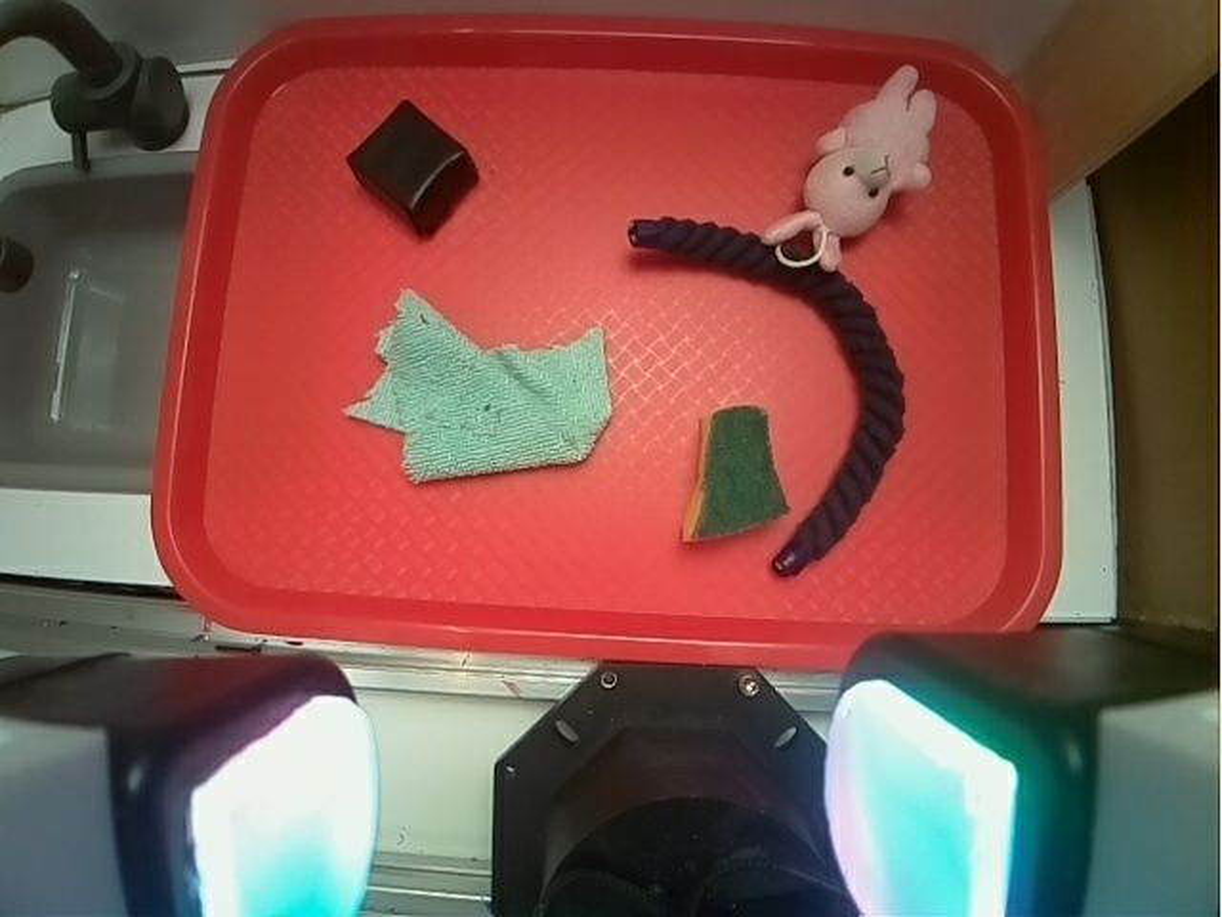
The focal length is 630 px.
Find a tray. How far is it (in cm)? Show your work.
Pixel: (249, 572)
Edge pixels: (175, 317), (1053, 362)
Apparent span = sqrt((1053 - 175)^2 + (362 - 317)^2) = 879 px
True span: about 40.8 cm
Depth = focal length * true span / apparent span = 630 * 40.8 / 879 = 29.2 cm
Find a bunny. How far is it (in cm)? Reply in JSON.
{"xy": [871, 169], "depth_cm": 26.9}
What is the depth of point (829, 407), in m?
0.29
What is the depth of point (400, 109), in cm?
28.6
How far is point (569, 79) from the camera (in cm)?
31.0
